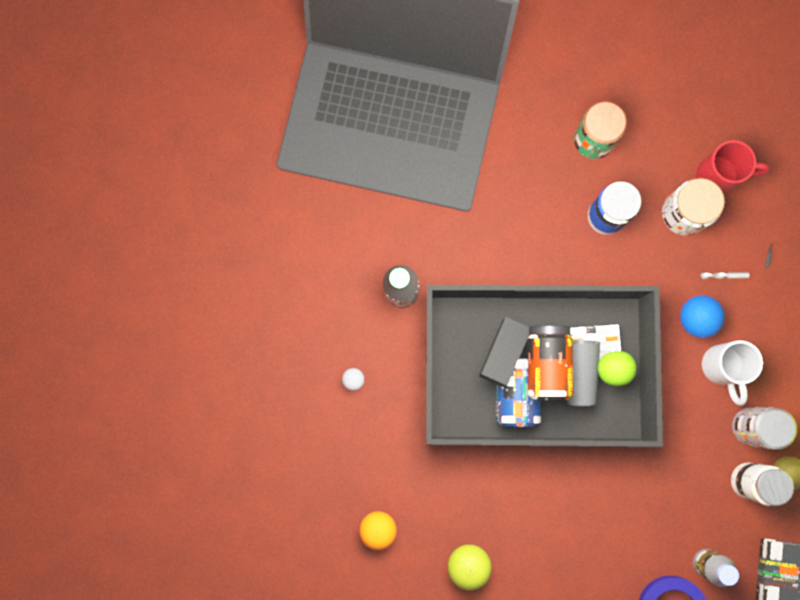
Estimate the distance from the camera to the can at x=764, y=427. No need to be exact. about 1.5 metres
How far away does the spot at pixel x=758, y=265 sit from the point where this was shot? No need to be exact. about 1.7 metres
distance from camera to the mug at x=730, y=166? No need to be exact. about 1.7 metres
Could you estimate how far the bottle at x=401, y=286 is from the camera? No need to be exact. about 1.5 metres
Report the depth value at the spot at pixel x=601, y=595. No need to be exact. about 1.6 metres
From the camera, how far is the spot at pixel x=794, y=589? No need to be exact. about 1.6 metres
